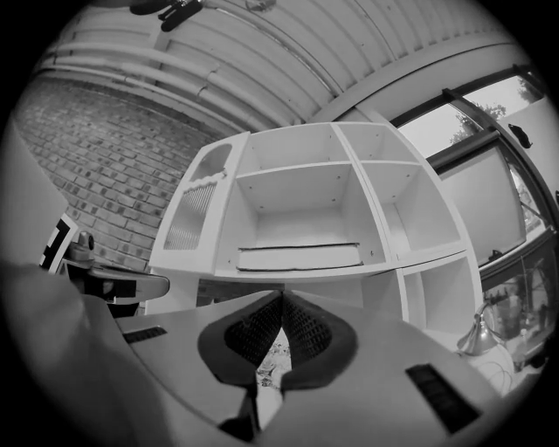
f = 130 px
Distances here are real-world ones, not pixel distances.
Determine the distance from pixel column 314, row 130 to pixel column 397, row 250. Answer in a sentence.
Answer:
The distance from pixel column 314, row 130 to pixel column 397, row 250 is 66.6 cm.
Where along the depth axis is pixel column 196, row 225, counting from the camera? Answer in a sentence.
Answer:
The picture puts pixel column 196, row 225 at a depth of 38.3 cm.
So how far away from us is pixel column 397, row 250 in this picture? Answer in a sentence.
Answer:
From where the picture was taken, pixel column 397, row 250 is about 44.6 cm away.
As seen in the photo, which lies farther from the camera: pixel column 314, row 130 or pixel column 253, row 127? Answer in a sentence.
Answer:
Of pixel column 314, row 130 and pixel column 253, row 127, the more distant from the viewpoint is pixel column 253, row 127.
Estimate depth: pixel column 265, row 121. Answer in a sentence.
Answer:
Seen from the camera, pixel column 265, row 121 lies at a depth of 107.3 cm.
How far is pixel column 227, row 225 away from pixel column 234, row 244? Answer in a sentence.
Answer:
Pixel column 227, row 225 and pixel column 234, row 244 sit about 6.9 cm from each other.
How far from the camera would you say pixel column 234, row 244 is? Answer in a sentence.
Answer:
Looking through the camera, pixel column 234, row 244 is about 41.2 cm away.
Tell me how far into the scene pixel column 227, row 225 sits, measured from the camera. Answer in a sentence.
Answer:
Relative to the camera, pixel column 227, row 225 sits at a depth of 38.0 cm.
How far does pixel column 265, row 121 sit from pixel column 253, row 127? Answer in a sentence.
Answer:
Between pixel column 253, row 127 and pixel column 265, row 121, the distance is 13.3 cm.
